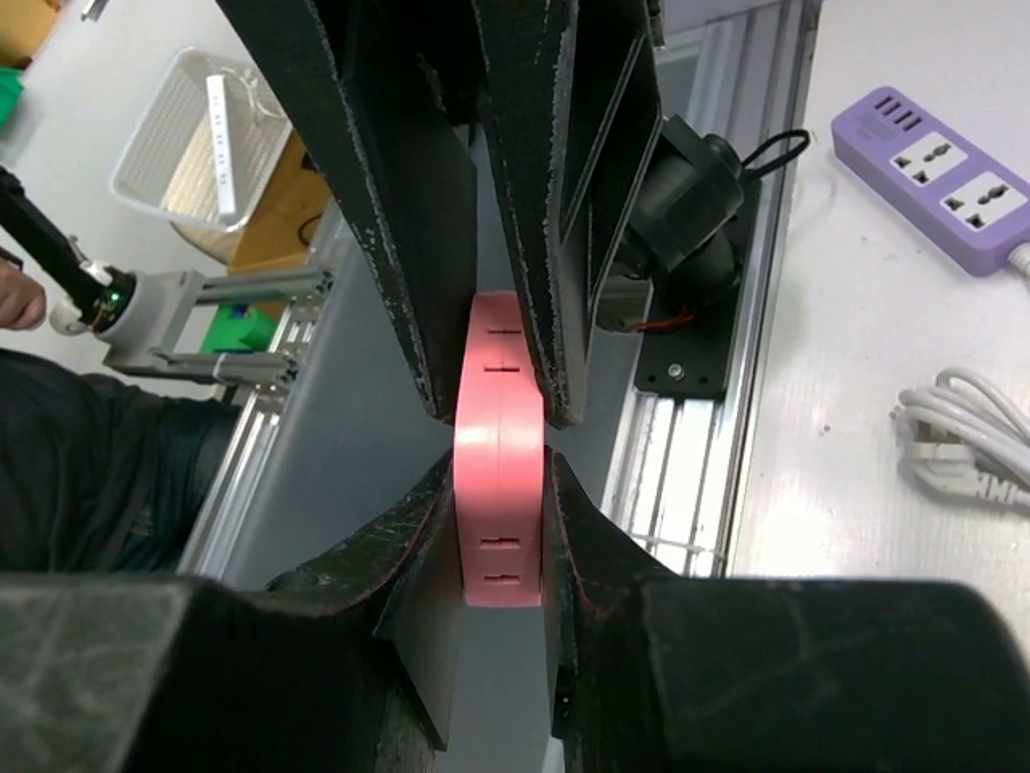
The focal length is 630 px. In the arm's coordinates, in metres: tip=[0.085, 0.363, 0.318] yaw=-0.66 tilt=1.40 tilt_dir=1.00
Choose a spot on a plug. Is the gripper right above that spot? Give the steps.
Plug: at (502, 466)
Spot straight below the gripper: (505, 462)
Gap right in the picture ≈ 0.015 m
Gap up in the picture ≈ -0.013 m
Picture right, in the arm's axes = (cos(yaw), sin(yaw)) = (cos(-0.66), sin(-0.66)) = (0.790, -0.613)
Picture up, in the arm's axes = (-sin(yaw), cos(yaw)) = (0.613, 0.790)
Move = gap right × picture right + gap up × picture up = 0.015 × (0.790, -0.613) + (-0.013) × (0.613, 0.790) = (0.004, -0.019) m
Goal = tip + move = (0.085, 0.363) + (0.004, -0.019) = (0.089, 0.344) m
Length of the move = √(0.004² + (-0.019)²) = 0.019 m
Lined up (within 0.02 m)? 0.019 < 0.02, so yes
